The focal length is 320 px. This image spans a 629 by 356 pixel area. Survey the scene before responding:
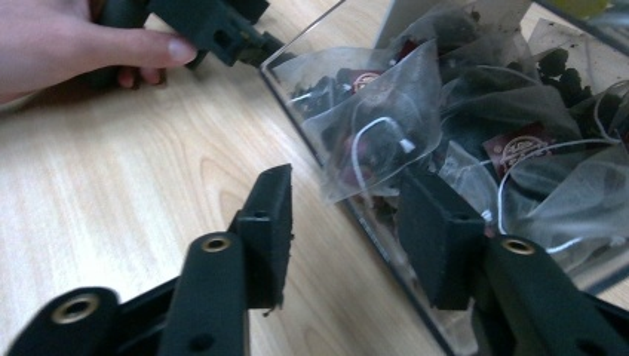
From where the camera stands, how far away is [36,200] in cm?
18.2

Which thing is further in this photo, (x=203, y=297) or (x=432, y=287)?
(x=432, y=287)

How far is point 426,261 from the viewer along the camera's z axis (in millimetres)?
85

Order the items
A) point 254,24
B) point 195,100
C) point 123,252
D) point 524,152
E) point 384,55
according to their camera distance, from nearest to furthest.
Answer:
point 524,152 < point 384,55 < point 123,252 < point 195,100 < point 254,24

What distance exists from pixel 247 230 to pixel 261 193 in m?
0.014

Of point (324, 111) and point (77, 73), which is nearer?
point (324, 111)

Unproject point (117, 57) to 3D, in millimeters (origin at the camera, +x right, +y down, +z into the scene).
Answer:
(-115, -71, 188)

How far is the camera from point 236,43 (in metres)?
0.184

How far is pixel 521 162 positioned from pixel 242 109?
17.7 cm

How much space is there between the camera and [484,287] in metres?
0.071

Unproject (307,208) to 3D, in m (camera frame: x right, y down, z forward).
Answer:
(-0.004, 0.018, 0.190)

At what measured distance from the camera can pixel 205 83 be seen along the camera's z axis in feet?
0.798

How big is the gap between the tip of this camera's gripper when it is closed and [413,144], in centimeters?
3.7

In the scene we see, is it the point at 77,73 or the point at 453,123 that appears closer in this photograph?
the point at 453,123

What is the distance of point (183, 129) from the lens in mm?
217

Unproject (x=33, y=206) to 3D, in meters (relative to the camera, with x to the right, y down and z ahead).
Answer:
(-0.158, 0.017, 0.180)

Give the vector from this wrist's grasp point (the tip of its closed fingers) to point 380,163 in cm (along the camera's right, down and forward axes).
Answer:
(1.9, -1.2, 2.1)

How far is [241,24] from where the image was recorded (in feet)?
0.629

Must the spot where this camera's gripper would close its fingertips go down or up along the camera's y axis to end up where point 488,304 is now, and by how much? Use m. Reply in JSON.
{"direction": "down", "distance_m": 0.021}

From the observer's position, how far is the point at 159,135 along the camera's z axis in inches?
8.40

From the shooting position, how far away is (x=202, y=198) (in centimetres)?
18.9

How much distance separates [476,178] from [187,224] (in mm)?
147

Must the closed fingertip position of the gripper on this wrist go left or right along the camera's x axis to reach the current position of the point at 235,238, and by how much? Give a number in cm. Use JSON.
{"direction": "left", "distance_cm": 2.7}

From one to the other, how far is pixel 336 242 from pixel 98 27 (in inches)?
7.17

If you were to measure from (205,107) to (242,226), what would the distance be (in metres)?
0.178

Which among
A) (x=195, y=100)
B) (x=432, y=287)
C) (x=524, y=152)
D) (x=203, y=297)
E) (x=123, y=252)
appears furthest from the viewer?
(x=195, y=100)

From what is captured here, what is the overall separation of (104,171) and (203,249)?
166 mm
